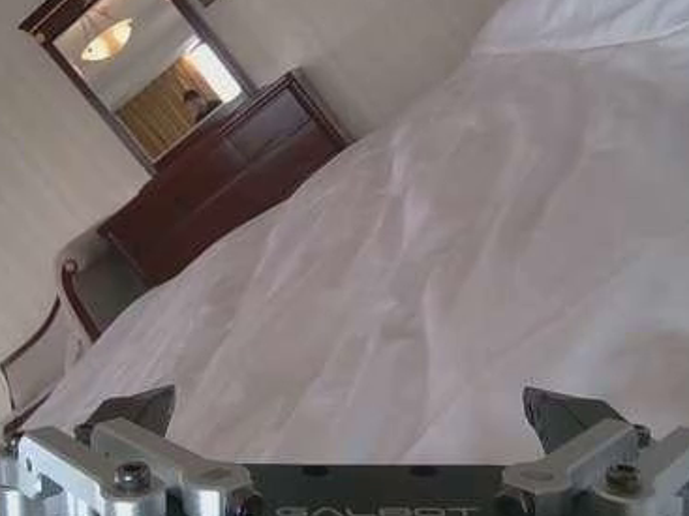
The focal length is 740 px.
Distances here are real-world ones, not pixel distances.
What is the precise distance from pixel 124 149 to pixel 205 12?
0.80 m

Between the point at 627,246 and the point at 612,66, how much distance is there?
1.527ft

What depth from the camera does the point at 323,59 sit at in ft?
11.65

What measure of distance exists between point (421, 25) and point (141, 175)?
62.33 inches

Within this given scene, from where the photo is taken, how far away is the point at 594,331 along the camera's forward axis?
0.39 meters

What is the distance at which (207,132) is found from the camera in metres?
3.26

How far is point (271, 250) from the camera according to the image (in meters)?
1.22

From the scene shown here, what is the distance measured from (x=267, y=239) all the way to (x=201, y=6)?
2518mm

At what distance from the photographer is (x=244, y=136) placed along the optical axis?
3.24 m

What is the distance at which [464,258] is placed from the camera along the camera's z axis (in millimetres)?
583

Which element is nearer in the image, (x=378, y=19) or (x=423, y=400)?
(x=423, y=400)

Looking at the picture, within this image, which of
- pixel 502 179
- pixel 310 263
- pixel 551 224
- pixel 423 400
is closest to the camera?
pixel 423 400

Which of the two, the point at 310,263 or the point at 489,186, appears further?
the point at 310,263

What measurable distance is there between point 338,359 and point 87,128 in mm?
3407

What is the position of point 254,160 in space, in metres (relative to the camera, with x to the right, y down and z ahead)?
(-0.402, -0.439, 3.269)

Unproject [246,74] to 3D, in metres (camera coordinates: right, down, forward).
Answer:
(-0.479, -0.908, 3.577)

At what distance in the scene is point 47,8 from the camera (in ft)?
11.31

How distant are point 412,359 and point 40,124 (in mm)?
3616

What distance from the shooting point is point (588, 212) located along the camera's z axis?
48.4 centimetres

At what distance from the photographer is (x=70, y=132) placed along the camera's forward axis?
144.56 inches

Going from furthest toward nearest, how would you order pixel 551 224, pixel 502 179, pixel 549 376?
pixel 502 179
pixel 551 224
pixel 549 376

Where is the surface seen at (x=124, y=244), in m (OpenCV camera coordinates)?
(-1.024, -0.063, 3.400)

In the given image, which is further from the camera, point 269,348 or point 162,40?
point 162,40
